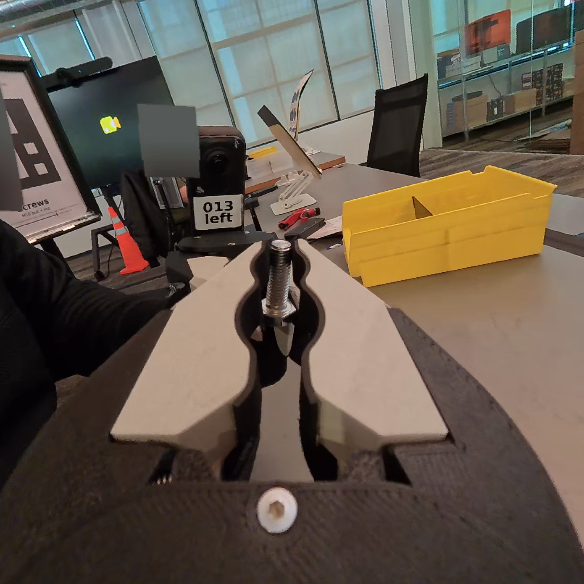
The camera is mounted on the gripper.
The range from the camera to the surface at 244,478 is thirty-one centimetres.
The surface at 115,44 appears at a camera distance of three hundred ninety-two centimetres.
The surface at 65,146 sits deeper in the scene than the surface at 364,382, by fifty-nine centimetres.
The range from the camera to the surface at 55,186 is sixty-five centimetres.
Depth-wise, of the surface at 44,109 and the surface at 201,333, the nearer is the surface at 201,333.
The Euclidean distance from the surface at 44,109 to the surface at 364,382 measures eighty-three centimetres.
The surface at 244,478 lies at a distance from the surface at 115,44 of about five hundred twenty-six centimetres.
